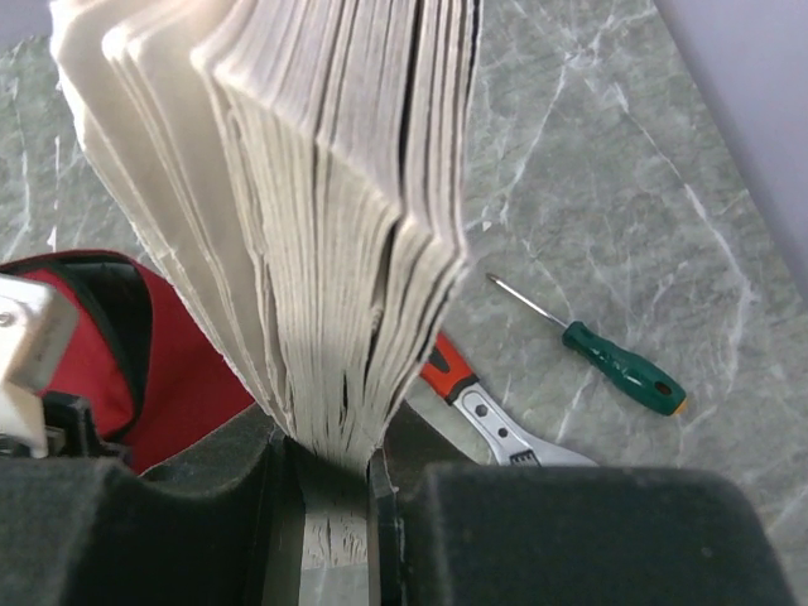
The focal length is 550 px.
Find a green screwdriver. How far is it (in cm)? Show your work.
Location: (638, 378)
Edge pixels: (490, 279), (682, 408)
Apparent span = sqrt((682 - 490)^2 + (408 - 279)^2) = 231 px
True span: about 15.8 cm
Depth = focal length * true span / apparent span = 550 * 15.8 / 231 = 37.6 cm
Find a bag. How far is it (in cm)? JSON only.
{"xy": [143, 366], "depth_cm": 35.0}
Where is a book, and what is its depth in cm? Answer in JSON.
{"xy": [269, 112], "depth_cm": 7.0}
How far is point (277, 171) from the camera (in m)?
0.074
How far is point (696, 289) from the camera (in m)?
0.399
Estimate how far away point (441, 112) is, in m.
0.077
